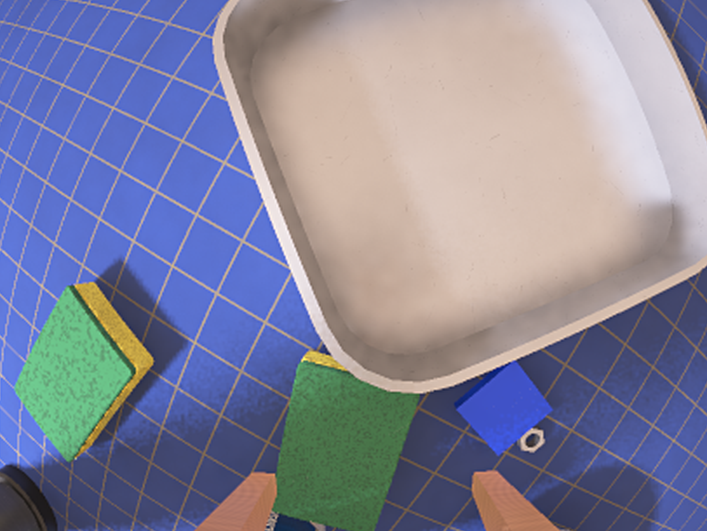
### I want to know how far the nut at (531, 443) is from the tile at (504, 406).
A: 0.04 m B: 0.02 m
A

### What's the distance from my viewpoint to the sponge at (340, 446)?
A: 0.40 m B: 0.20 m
B

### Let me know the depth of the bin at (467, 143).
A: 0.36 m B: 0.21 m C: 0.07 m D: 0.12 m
B

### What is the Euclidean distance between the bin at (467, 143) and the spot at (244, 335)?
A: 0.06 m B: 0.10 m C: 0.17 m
C

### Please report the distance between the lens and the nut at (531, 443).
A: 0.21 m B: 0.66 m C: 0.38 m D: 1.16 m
A

